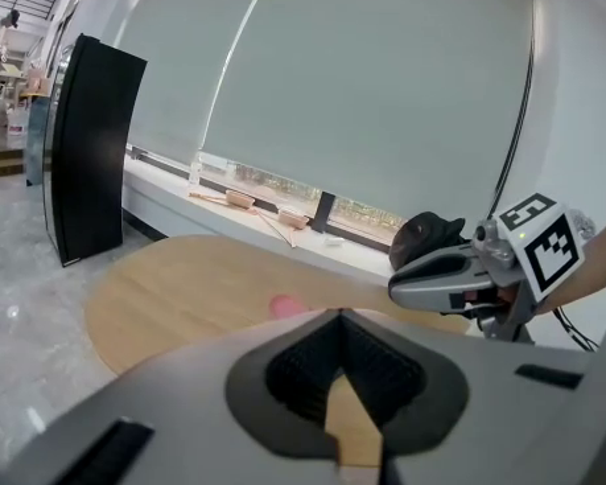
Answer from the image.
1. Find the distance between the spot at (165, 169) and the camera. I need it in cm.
138.2 centimetres.
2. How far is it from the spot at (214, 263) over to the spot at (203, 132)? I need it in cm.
102.0 centimetres.
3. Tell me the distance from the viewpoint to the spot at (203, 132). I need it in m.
1.111 metres.
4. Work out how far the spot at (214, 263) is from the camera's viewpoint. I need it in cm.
53.4 centimetres.
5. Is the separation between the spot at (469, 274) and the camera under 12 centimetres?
No.
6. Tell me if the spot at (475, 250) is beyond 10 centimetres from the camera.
Yes.
